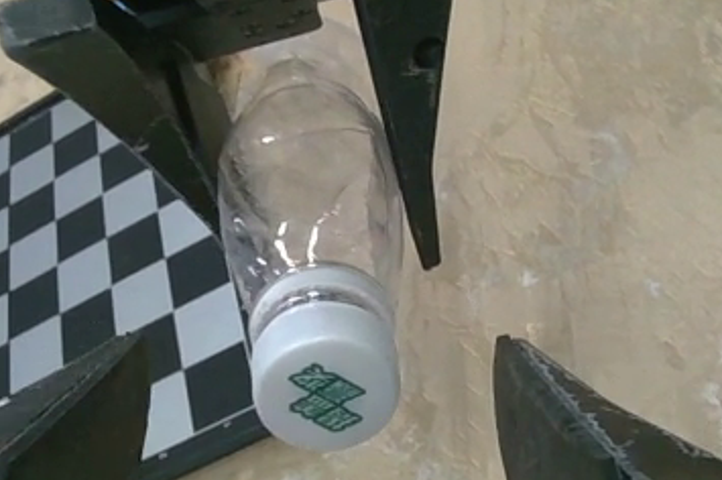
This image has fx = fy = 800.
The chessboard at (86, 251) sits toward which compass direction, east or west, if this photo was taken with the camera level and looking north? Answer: West
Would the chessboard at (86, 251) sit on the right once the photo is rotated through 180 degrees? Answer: Yes
